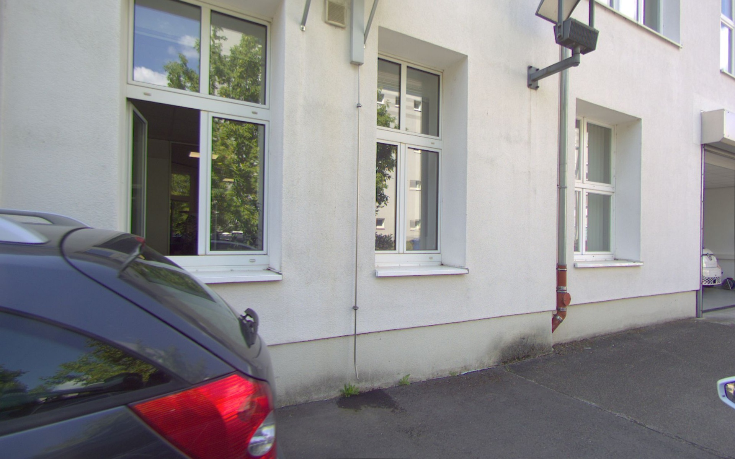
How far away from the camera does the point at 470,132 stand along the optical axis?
419 centimetres

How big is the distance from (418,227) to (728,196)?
1226 centimetres

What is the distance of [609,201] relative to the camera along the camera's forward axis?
6.51 metres

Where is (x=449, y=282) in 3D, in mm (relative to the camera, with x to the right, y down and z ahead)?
(843, 511, 4029)

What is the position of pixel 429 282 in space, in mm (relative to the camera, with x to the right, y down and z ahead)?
(614, 497, 3897)

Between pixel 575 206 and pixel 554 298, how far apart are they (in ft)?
5.98

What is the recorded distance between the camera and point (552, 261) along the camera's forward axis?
5048mm

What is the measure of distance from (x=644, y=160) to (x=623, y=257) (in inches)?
62.7

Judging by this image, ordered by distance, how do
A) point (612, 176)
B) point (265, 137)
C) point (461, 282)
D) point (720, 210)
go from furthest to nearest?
point (720, 210) → point (612, 176) → point (461, 282) → point (265, 137)

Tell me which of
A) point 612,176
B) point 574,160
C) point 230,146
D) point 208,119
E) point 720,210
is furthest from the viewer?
point 720,210

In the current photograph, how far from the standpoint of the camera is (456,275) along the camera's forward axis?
161 inches

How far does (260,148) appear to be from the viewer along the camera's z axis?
11.3 ft

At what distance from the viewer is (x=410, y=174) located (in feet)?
15.9

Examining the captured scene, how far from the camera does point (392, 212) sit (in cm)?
415

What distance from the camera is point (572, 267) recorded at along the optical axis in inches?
210

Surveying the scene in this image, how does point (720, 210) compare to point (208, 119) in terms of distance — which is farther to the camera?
point (720, 210)

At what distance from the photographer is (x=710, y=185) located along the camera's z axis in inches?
468

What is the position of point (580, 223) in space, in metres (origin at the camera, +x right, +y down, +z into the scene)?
(3.52, -0.14, 6.33)

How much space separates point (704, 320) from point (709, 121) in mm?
3586

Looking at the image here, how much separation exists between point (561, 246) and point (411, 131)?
2.71 m

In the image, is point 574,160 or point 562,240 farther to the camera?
point 574,160

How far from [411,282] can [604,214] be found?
4.65 m
